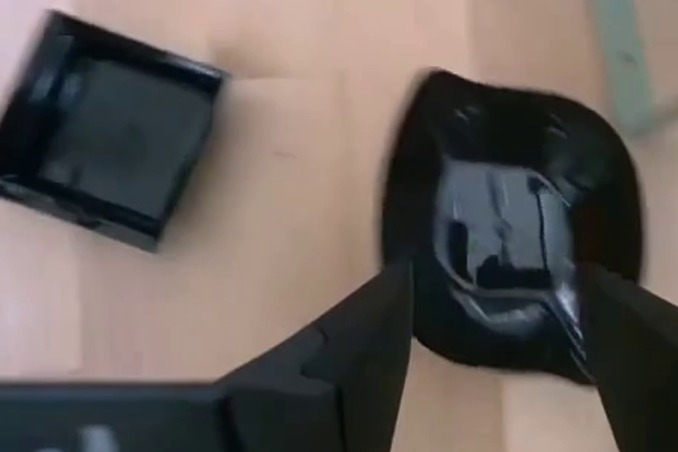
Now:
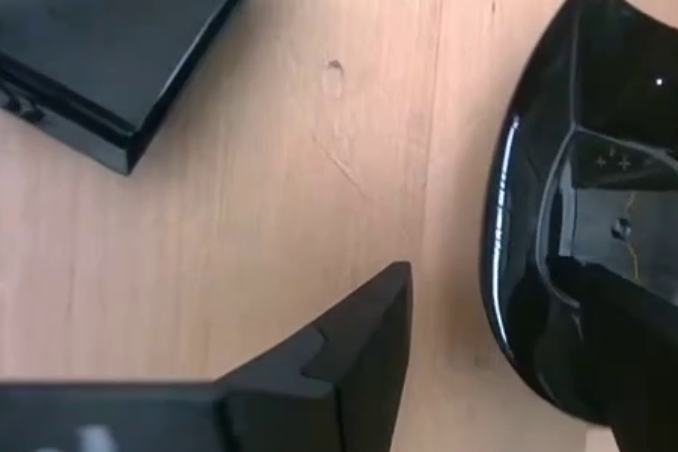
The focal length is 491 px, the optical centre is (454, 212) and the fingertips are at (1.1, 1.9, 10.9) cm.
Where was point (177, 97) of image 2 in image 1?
[180, 195]
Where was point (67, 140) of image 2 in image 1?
[117, 237]
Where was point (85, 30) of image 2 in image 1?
[117, 163]
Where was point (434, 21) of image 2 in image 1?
[347, 111]
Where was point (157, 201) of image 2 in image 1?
[179, 266]
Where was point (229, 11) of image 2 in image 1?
[207, 133]
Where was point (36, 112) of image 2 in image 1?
[95, 221]
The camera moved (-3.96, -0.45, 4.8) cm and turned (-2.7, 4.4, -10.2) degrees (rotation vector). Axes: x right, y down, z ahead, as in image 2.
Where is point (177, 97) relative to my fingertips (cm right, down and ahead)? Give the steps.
Same point in image 1: (180, 195)
Lens distortion: small
Without the rotation = (180, 195) rotated by (2.7, -4.4, 10.2) degrees = (137, 116)
Disparity in x = 137 - 177 = -40 px
Pixels from centre = 137 - 454 = -317 px
Depth = (focal length * move right - pixels from centre * move ahead) / disparity = (491 * (-3.96) - (-317) * 4.8) / (-40) = (-1944.36 - (-1521.6)) / (-40) = -422.76 / (-40) = 10.6 cm
Right of the camera = (x - centre x) * depth / focal length = (177 - 454) * 10.6 / 491 = -6.0 cm
Down from the camera = (y - centre y) * depth / focal length = (97 - 212) * 10.6 / 491 = -2.5 cm
Offset = (right, down, depth) - fingertips = (-6.0, -2.5, 10.6) - (1.1, 1.9, 10.9) = (-7.1, -4.4, -0.3) cm
Between the fingers? no
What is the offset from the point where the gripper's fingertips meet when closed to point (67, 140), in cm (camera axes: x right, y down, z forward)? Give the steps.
Same point in image 1: (117, 237)
Lens distortion: small
Without the rotation = (117, 237) rotated by (2.7, -4.4, 10.2) degrees = (61, 148)
Disparity in y = 148 - 140 = 8 px, too small to triangulate
Depth: about 9.7 cm
Right of the camera: about -7.8 cm
Down from the camera: about -1.4 cm
Offset = (right, down, depth) - fingertips = (-7.8, -1.4, 9.7) - (1.1, 1.9, 10.9) = (-8.9, -3.3, -1.2) cm
Between the fingers? no
